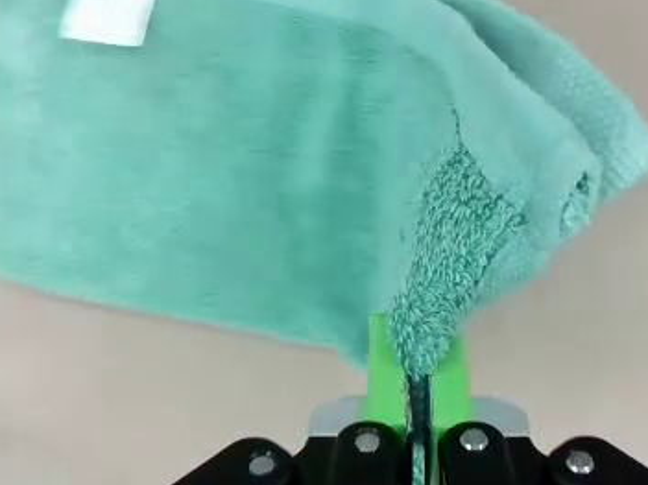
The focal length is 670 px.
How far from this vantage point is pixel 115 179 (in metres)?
0.292

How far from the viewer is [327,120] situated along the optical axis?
0.909ft

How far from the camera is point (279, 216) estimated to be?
0.963ft

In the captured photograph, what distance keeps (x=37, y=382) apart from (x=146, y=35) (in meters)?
0.191

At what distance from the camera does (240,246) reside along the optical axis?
0.984 feet

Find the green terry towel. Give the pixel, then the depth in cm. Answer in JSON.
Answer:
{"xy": [240, 152], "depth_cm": 28.4}

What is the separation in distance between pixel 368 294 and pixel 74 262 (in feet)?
0.461

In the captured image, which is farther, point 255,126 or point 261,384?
point 261,384

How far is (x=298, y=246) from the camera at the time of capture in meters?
0.298

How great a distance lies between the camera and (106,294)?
1.024 ft

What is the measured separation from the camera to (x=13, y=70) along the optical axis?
27.7cm

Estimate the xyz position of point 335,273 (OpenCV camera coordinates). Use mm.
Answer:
(5, 14, 302)

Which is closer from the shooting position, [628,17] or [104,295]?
[628,17]

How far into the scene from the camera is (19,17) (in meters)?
0.269

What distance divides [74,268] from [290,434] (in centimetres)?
13.6

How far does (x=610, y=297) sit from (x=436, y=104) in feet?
0.439

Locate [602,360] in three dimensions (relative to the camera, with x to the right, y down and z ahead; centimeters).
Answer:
(14.2, 6.4, 32.1)
